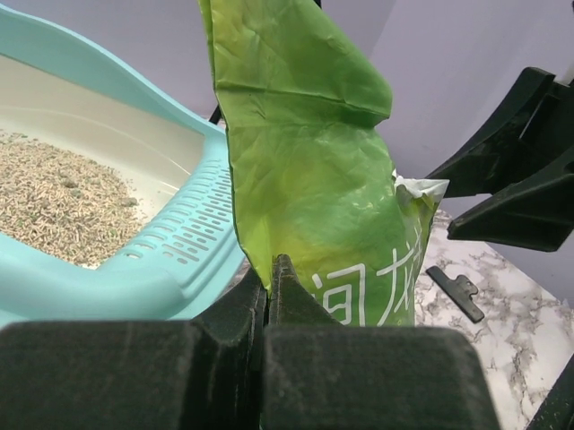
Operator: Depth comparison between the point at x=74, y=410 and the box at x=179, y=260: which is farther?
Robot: the box at x=179, y=260
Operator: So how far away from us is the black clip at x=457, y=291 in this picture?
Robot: approximately 52.1 centimetres
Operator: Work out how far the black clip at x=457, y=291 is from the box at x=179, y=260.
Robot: approximately 43.0 centimetres
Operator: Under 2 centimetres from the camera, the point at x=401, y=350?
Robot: no
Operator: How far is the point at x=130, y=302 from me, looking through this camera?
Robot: approximately 21.5 centimetres
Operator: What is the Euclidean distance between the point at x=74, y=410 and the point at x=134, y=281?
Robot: approximately 20.7 centimetres
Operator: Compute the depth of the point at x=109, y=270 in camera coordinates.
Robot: approximately 23.3 centimetres
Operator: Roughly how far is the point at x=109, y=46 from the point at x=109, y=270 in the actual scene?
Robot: approximately 47.2 centimetres
